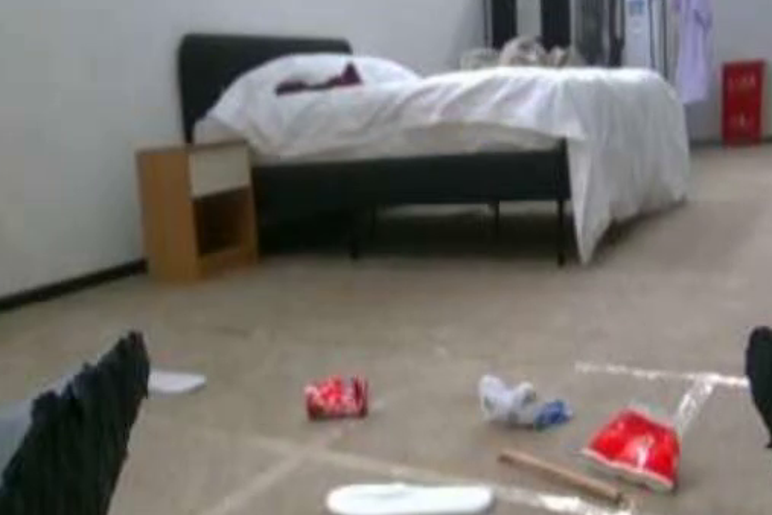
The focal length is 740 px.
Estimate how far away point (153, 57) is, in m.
3.568
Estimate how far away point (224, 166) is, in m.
3.296
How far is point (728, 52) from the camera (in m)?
6.439
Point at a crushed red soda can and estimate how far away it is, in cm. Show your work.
Pixel: (337, 398)
Edge pixels: (307, 399), (367, 396)
Apparent span = √((367 - 307)² + (399 - 396)²) = 60 px
Physical span ≈ 13.3 cm
Depth = focal length · physical span / apparent span = 740 · 13.3 / 60 = 164.0 cm
